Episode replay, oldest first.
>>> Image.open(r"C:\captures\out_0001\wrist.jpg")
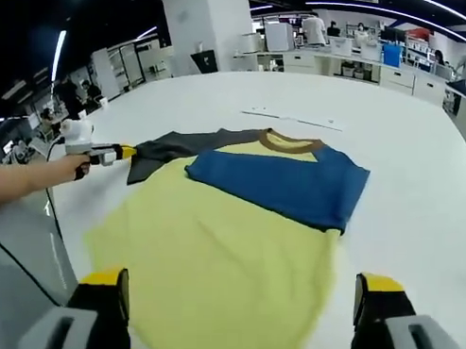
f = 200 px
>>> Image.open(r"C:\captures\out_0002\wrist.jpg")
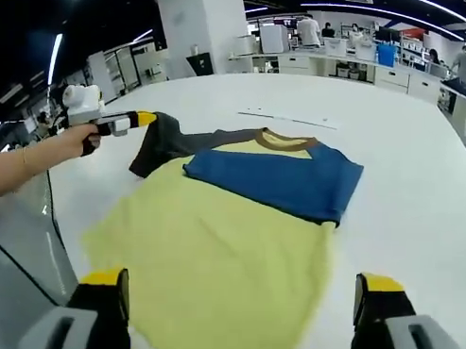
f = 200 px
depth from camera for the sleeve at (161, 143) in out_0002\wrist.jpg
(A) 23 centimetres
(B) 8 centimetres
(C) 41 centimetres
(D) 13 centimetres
C
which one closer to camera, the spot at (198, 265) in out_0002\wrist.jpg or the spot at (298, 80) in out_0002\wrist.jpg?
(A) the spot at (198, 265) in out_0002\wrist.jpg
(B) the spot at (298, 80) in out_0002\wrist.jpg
A
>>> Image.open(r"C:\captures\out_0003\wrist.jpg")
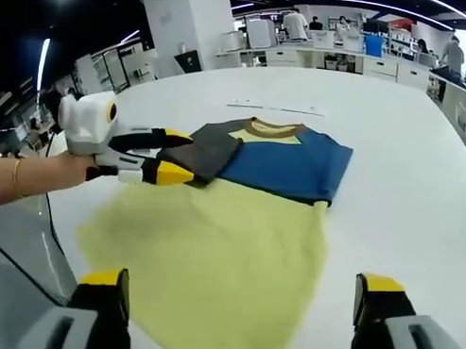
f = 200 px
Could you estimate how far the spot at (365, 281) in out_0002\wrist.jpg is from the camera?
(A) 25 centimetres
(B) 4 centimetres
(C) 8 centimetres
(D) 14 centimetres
C
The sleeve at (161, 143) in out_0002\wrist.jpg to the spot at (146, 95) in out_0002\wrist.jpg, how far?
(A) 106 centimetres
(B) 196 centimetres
A
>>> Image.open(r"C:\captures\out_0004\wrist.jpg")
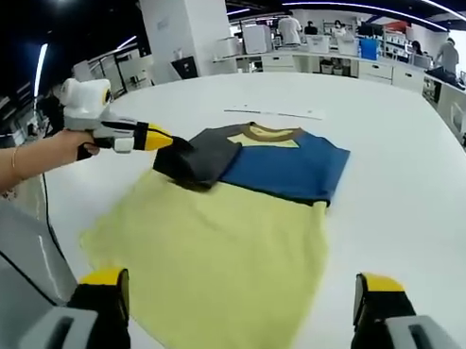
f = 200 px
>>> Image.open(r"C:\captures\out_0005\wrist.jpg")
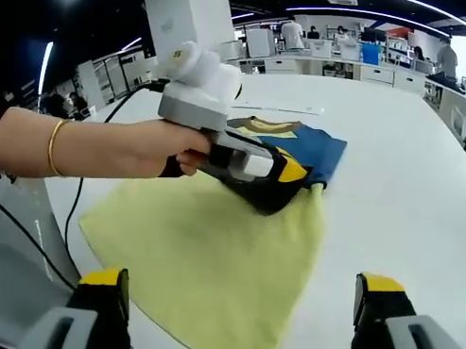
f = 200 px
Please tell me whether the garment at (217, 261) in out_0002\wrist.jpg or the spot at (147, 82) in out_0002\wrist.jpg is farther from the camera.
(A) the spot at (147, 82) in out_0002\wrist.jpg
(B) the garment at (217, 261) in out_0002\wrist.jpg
A
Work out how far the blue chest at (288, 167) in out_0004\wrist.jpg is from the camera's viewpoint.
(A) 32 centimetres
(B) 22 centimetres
A
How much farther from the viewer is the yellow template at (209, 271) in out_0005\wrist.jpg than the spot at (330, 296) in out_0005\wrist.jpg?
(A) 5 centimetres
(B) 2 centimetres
A
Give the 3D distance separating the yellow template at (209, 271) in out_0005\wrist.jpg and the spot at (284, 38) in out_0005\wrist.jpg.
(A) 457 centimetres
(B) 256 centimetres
A
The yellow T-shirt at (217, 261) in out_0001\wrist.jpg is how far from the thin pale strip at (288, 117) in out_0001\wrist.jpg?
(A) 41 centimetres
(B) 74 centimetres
A
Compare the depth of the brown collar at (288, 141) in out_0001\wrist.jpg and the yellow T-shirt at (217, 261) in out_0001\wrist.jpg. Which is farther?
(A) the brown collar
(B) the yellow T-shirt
A
